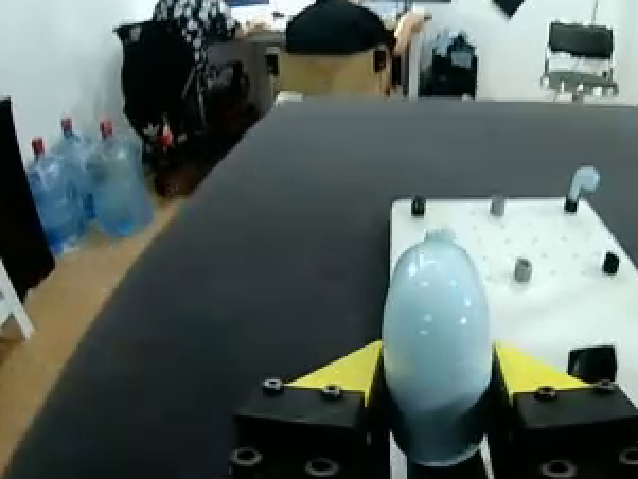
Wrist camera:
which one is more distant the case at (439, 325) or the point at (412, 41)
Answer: the point at (412, 41)
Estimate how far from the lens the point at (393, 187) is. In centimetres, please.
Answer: 39.0 centimetres
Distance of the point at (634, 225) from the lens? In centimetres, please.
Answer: 28.8 centimetres
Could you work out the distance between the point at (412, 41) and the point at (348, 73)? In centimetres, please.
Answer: 78.2 centimetres
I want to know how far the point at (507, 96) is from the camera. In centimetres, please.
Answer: 251.0 centimetres
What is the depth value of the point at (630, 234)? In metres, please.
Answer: 0.279 metres
